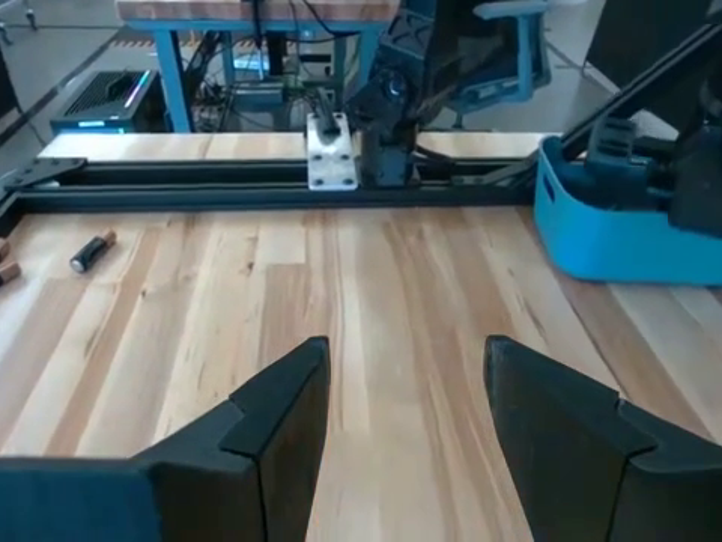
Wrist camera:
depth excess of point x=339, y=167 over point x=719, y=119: 20.2 centimetres.
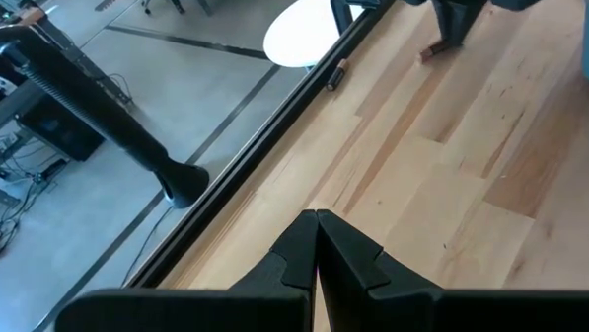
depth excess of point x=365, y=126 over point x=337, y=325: 29.2 centimetres.
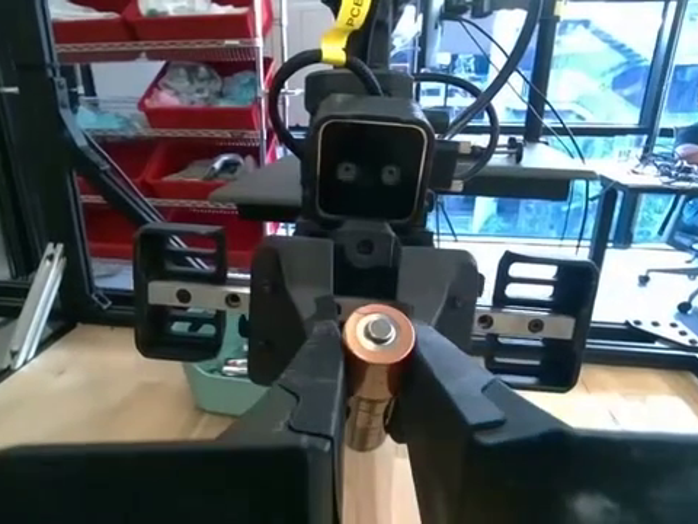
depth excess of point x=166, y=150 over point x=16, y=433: 184.0 centimetres.
